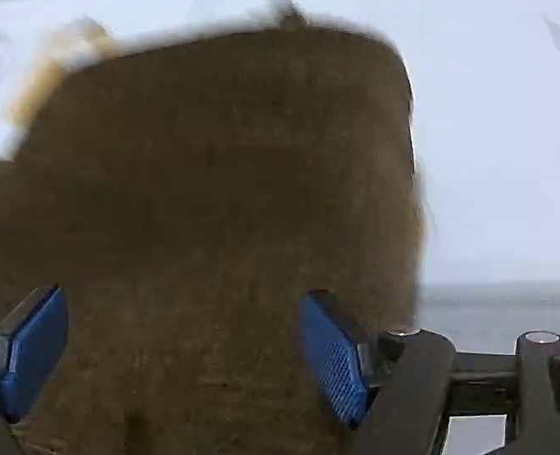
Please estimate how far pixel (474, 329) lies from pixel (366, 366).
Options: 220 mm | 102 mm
220 mm
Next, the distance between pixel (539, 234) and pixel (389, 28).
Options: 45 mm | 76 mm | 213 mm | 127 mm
213 mm
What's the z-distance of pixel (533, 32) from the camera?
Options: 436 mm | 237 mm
436 mm
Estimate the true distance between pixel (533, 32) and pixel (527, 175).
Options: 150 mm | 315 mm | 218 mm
150 mm
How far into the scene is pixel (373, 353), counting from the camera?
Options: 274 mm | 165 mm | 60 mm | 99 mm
99 mm
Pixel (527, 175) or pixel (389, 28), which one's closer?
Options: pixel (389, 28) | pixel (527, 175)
pixel (527, 175)
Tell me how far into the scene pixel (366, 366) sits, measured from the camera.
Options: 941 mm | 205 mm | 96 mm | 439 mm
96 mm
